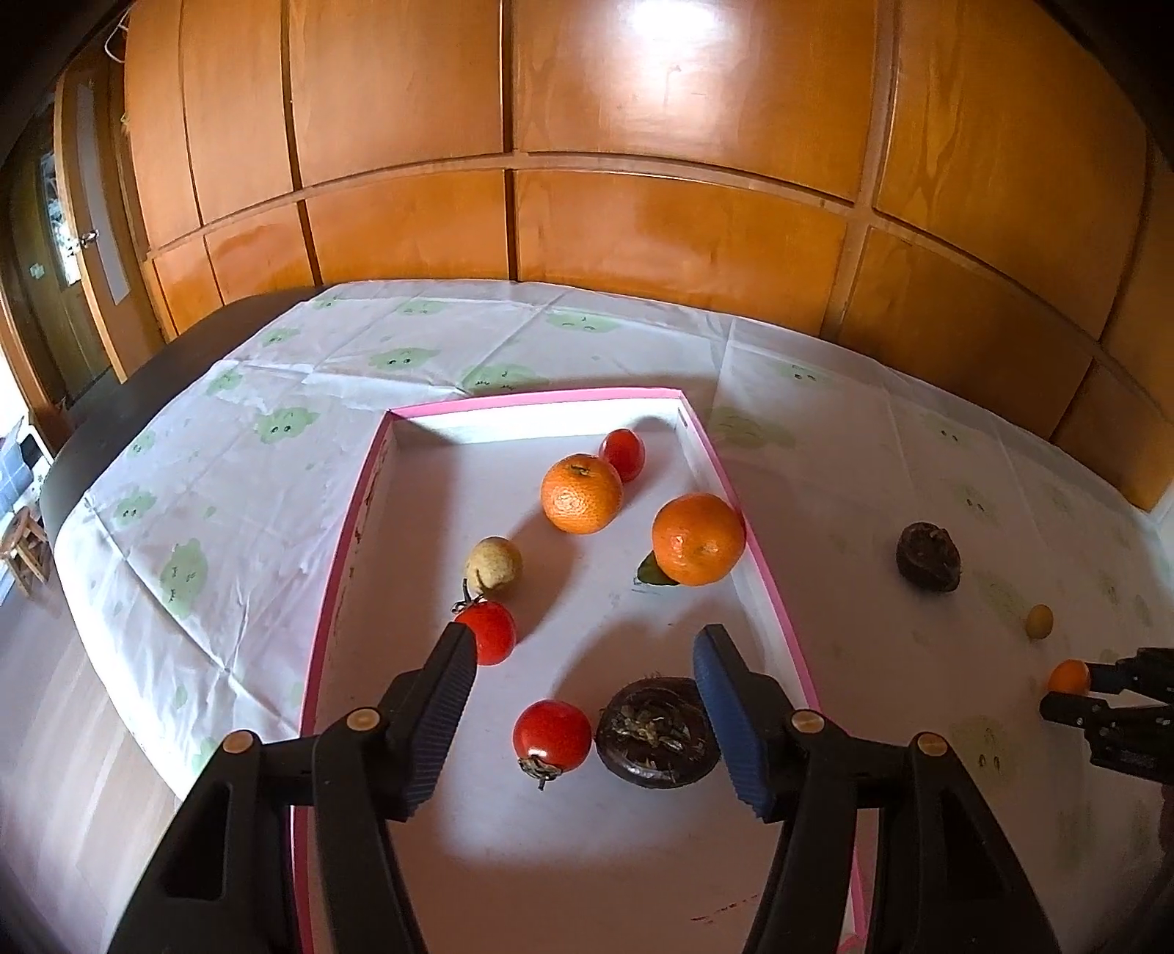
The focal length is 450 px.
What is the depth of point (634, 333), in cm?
38.6
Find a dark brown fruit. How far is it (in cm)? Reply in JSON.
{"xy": [655, 732], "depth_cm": 13.7}
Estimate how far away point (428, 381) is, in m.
0.327
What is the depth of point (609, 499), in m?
0.209
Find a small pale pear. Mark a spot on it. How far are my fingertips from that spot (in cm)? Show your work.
Where the fingertips would meet: at (582, 628), depth ≈ 13.1 cm
Small pale pear: at (492, 562), depth ≈ 18.7 cm
Forward = object depth − fingertip depth = 18.7 − 13.1 = 5.6 cm
Right of the fingertips ≈ -3.8 cm
Down from the fingertips ≈ -1.3 cm
Distance = √(forward² + right² + down²) = √(5.6² + (-3.8)² + (-1.3)²) = 6.9 cm
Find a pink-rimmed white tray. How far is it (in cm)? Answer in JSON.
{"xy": [718, 469], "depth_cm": 22.2}
